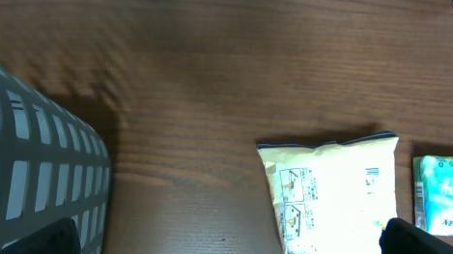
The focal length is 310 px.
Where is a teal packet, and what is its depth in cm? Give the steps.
Position in the image: (447, 206)
Edges: (446, 157), (448, 235)
Size in pixels = √((448 - 446)² + (235 - 157)²) = 78 px
Physical size ≈ 7.3 cm
Depth = focal length × physical size / size in pixels = 310 × 7.3 / 78 = 29.0 cm
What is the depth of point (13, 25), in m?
0.346
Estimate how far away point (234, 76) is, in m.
0.339
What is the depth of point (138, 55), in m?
0.342
